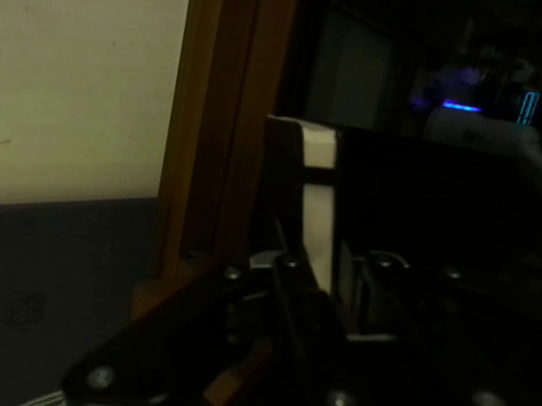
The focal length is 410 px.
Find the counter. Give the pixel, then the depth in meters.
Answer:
(62, 101), 0.245 meters

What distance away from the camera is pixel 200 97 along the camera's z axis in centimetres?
29.5

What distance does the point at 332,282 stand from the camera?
5.81 inches

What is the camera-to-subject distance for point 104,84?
0.26 m

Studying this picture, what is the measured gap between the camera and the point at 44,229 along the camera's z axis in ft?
0.83

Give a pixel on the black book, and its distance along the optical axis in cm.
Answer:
(318,226), 15.0 cm

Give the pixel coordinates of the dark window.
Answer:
(429, 56)

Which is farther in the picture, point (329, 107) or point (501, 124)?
point (501, 124)

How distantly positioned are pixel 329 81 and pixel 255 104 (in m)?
0.11

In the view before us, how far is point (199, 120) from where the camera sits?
297 mm

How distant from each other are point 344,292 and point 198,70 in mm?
210

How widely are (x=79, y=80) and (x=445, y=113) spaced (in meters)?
1.11

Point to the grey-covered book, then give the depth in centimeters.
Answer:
[22,264], 24.8 centimeters

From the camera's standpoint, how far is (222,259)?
1.130 feet

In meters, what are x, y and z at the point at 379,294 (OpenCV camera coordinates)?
(0.028, 0.024, 0.111)

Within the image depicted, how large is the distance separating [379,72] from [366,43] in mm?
54

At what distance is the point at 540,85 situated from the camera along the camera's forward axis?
1.57 meters

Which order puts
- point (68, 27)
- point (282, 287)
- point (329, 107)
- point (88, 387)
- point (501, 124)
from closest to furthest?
point (88, 387) < point (282, 287) < point (68, 27) < point (329, 107) < point (501, 124)

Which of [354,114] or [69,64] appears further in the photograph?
[354,114]

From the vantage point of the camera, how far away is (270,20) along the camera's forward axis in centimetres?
30.5

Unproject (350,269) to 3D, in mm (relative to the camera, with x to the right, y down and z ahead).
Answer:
(26, 22, 137)
